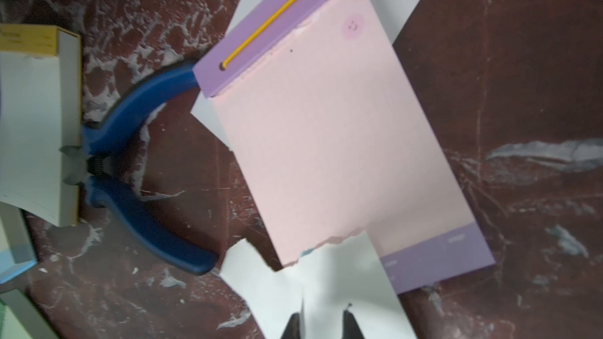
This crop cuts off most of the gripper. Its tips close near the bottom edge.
The gripper should point straight at the white page near (338, 277). How far must it move in each in-plane direction (centimeters)? 0.8 centimeters right; 0.4 centimeters up.
Along the approach direction, how far is the white page near (338, 277) past the fingertips (centimeters)? 2.1 centimeters.
